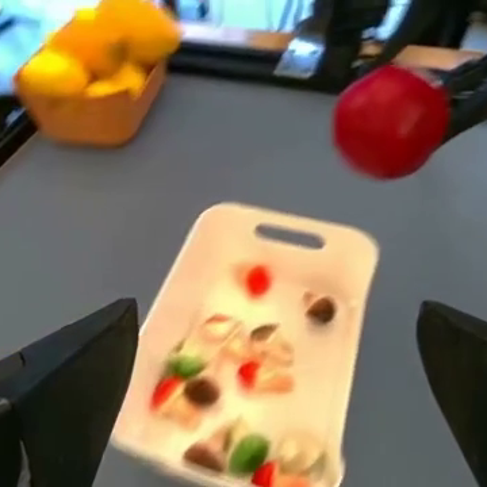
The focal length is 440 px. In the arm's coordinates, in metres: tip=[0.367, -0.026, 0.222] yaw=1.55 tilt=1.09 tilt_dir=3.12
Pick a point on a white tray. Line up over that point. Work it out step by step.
White tray: pixel (248, 353)
Spot straight below the gripper: below the picture
Error right in the picture ≈ -0.006 m
Error up in the picture ≈ 0.112 m
Picture right, in the arm's axes = (cos(yaw), sin(yaw)) = (cos(1.55), sin(1.55)) = (0.021, 1.000)
Picture up, in the arm's axes = (-sin(yaw), cos(yaw)) = (-1.000, 0.021)
Move = error right · picture right + error up · picture up = -0.006 · (0.021, 1.000) + 0.112 · (-1.000, 0.021) = (-0.112, -0.004) m
New position = tip + move = (0.367, -0.026) + (-0.112, -0.004) = (0.255, -0.030) m
Distance to move = √((-0.112)² + (-0.004)²) = 0.112 m
Lined up before the move (within 0.02 m)? 0.112 ≥ 0.02, so no
